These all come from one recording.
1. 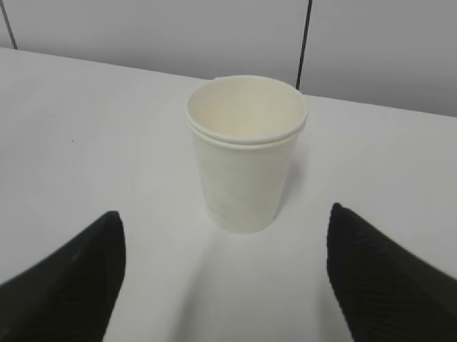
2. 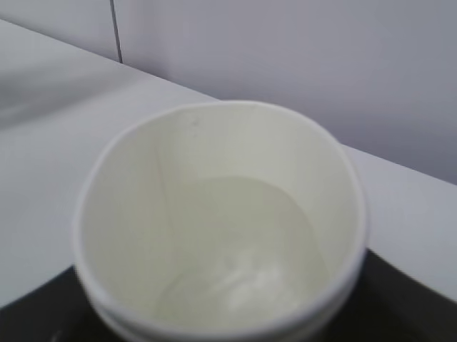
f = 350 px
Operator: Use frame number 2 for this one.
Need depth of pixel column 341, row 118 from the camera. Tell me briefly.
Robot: Pixel column 341, row 118 sits about 30.0 centimetres away.
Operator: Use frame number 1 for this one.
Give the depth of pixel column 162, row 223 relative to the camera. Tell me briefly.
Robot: 24.7 centimetres, roughly.
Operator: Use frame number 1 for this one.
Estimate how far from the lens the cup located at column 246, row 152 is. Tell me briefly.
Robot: Roughly 18.9 centimetres from the viewpoint.
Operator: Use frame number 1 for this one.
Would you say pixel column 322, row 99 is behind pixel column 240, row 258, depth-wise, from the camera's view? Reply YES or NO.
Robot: YES
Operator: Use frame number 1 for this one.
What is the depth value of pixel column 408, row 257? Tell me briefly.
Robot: It's about 8.2 centimetres away.
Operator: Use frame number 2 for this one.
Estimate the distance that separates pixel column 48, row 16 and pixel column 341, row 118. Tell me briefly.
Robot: The distance is about 42.8 centimetres.
